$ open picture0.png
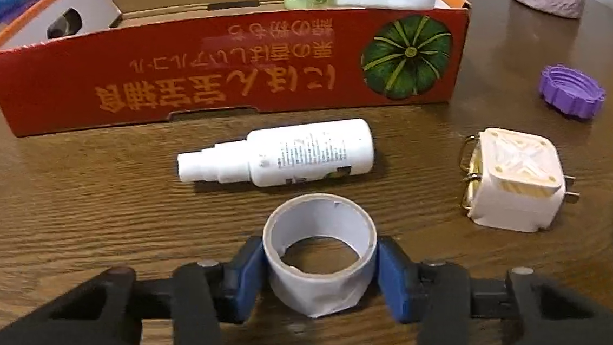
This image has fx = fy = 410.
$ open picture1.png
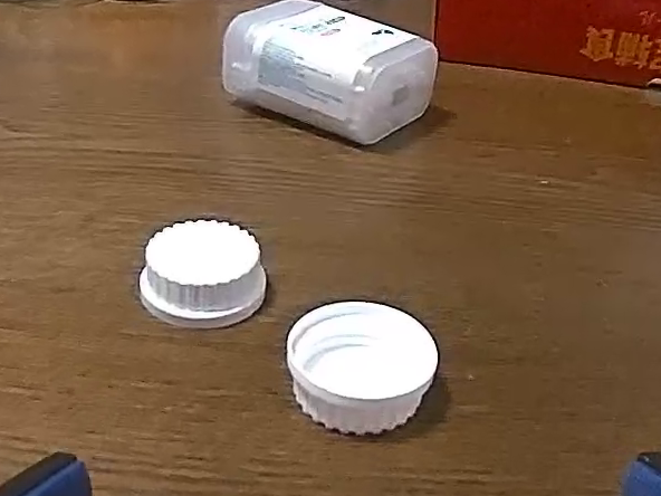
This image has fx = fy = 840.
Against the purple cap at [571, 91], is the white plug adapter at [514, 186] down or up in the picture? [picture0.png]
Down
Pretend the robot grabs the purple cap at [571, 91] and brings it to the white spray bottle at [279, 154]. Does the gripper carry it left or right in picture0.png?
Left
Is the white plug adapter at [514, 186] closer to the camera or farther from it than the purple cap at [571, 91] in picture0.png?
Closer
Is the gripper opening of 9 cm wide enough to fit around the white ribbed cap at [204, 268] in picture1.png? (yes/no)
Yes
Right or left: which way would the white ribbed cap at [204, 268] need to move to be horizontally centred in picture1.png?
Right
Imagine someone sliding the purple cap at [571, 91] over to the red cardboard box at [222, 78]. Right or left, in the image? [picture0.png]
Left
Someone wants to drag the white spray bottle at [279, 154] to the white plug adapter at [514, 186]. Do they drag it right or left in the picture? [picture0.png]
Right
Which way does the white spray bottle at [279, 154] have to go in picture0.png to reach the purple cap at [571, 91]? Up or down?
Up
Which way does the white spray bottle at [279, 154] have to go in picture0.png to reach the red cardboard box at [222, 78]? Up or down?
Up
